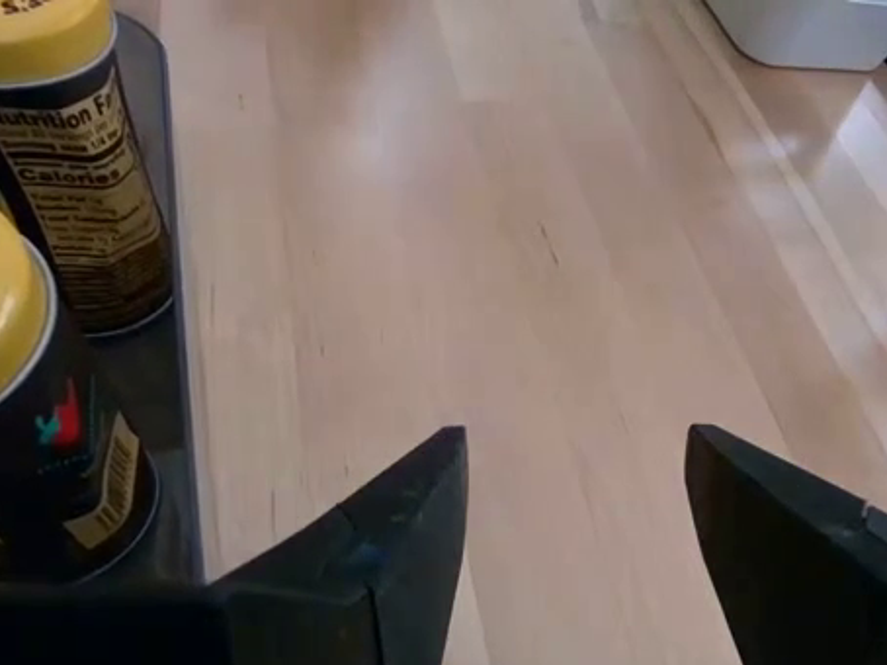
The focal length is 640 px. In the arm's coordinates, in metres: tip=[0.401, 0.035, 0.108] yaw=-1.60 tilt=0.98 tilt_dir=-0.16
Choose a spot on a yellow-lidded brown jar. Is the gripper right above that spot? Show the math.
Yellow-lidded brown jar: pixel (4, 75)
Going straight down, the gripper lands at: (476, 606)
Gap right in the picture ≈ -0.121 m
Gap up in the picture ≈ 0.076 m
Picture right, in the arm's axes = (cos(yaw), sin(yaw)) = (cos(-1.60), sin(-1.60)) = (-0.029, -1.000)
Picture up, in the arm's axes = (-sin(yaw), cos(yaw)) = (1.000, -0.029)
Move = gap right * picture right + gap up * picture up = -0.121 * (-0.029, -1.000) + 0.076 * (1.000, -0.029) = (0.080, 0.119) m
Target = tip + move = (0.401, 0.035) + (0.080, 0.119) = (0.481, 0.154) m
Distance to move = sqrt(0.080^2 + 0.119^2) = 0.143 m
Lined up (within 0.02 m)? 0.143 >= 0.02, so no
